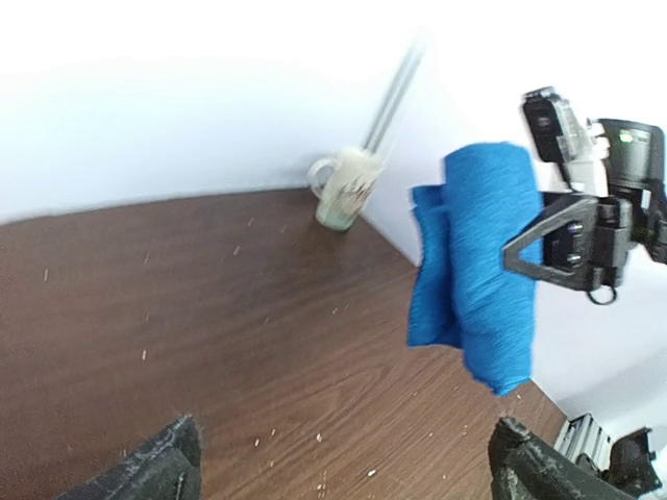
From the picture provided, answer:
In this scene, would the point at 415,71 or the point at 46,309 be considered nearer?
the point at 46,309

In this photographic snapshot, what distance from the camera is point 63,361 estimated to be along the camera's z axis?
0.271m

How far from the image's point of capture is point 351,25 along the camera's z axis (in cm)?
53.0

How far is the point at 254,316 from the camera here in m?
0.429

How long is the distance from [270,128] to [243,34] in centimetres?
18.5

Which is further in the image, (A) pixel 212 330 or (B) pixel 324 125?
(B) pixel 324 125

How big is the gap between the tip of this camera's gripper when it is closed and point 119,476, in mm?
62

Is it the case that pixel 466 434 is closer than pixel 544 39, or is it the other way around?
pixel 466 434

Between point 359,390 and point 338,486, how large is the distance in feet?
0.419

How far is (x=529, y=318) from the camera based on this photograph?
192 millimetres

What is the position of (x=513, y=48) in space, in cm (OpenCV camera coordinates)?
(32.0, -39.8, 52.2)

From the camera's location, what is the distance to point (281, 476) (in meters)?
0.290

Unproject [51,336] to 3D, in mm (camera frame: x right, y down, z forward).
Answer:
(-312, 82, 282)

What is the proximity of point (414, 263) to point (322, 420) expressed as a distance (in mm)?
400

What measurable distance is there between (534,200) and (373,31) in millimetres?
544

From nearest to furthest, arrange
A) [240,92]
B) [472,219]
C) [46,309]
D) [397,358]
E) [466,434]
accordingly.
1. [472,219]
2. [46,309]
3. [466,434]
4. [397,358]
5. [240,92]

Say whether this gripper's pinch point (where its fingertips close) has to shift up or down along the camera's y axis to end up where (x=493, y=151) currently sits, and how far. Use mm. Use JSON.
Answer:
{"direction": "up", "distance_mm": 117}

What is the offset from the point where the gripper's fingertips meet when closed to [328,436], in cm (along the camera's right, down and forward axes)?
(-1.5, 13.4, 24.8)

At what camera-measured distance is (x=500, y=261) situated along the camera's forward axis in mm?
191

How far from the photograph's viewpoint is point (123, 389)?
286 millimetres

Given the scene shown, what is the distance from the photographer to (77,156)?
39.0cm

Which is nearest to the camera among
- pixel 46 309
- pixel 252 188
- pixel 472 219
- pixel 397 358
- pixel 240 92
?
pixel 472 219

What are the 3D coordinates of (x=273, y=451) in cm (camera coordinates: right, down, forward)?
(-6.8, 18.8, 30.6)

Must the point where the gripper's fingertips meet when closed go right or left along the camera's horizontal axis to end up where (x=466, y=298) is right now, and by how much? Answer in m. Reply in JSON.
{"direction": "right", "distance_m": 0.071}

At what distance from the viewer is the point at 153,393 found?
0.299 meters

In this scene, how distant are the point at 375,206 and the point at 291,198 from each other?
8.94 inches

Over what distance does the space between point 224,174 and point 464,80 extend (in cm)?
49.9
